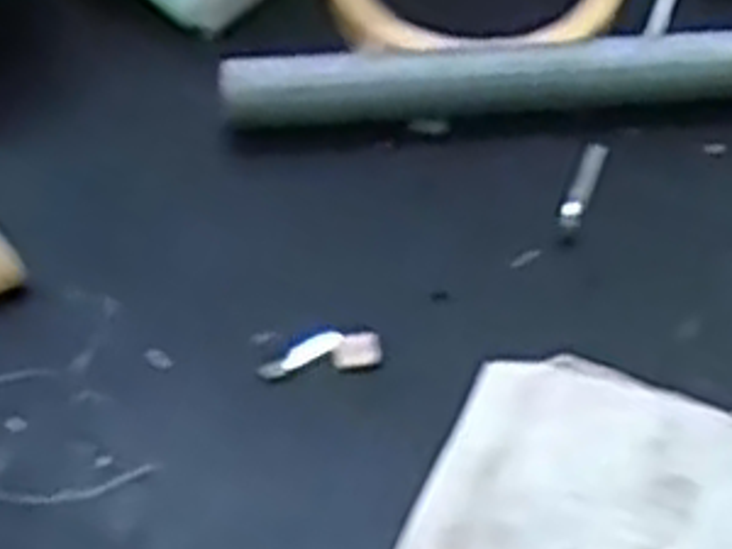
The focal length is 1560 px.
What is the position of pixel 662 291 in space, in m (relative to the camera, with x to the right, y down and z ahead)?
(0.083, 0.005, 0.435)

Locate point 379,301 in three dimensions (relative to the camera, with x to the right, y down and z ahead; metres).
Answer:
(0.004, 0.007, 0.430)

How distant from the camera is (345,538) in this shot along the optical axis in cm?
38.4

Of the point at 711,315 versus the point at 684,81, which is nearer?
the point at 711,315

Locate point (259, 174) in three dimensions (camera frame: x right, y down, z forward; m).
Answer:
(-0.031, -0.030, 0.477)

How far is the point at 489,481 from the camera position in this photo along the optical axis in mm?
359

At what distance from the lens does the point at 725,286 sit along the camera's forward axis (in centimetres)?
43.3

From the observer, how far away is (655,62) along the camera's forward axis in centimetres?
47.7

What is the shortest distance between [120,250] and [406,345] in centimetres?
8.5

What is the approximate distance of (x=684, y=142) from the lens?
471 millimetres

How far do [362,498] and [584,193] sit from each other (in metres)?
0.122

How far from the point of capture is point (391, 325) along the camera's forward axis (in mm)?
424

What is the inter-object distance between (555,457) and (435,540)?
0.118ft

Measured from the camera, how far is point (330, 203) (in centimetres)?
46.3

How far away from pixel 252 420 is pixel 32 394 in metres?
0.056

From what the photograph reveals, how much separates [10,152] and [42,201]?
0.025 m

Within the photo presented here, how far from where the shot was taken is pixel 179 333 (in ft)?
1.393

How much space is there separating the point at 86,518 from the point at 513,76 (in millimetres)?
186

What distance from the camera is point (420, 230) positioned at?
1.473 feet
